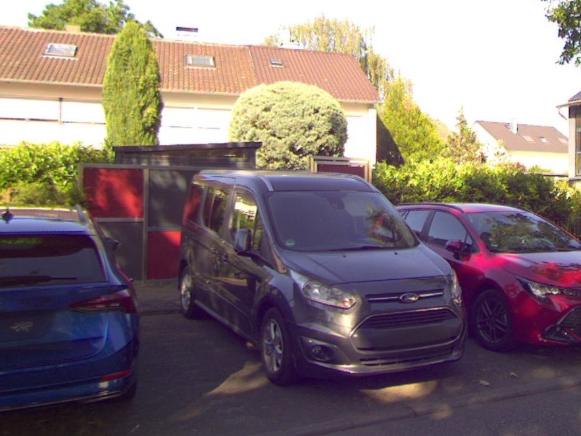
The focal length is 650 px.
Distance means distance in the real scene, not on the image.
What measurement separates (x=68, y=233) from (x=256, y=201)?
1994mm

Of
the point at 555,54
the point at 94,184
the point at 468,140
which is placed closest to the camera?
the point at 94,184

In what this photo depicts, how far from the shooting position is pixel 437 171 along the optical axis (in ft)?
42.0

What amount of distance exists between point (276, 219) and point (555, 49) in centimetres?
740

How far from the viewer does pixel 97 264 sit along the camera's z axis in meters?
4.53

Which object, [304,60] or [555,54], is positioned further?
[304,60]

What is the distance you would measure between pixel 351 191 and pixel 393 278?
5.27ft

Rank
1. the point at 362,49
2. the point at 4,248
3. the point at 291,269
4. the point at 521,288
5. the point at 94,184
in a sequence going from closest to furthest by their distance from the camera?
the point at 291,269 < the point at 521,288 < the point at 4,248 < the point at 94,184 < the point at 362,49

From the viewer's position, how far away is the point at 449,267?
587 centimetres

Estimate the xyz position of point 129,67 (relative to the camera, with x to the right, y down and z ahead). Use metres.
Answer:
(-4.40, -4.04, 18.72)

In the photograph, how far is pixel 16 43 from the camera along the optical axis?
2774 cm

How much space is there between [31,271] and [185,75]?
24.0 meters

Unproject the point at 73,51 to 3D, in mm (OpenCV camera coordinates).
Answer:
(-8723, -6571, 27890)

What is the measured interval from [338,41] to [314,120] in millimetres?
19718

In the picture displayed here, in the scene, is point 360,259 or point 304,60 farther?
point 304,60

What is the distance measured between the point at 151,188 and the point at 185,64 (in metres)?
18.6

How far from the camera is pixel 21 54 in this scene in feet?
88.1

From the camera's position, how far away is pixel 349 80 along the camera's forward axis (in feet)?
95.2

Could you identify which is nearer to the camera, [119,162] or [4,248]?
[4,248]

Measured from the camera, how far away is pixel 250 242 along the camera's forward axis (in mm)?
6211

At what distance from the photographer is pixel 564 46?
12013 mm

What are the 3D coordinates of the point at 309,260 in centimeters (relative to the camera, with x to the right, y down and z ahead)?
(18, 34, 562)

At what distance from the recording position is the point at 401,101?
3396cm
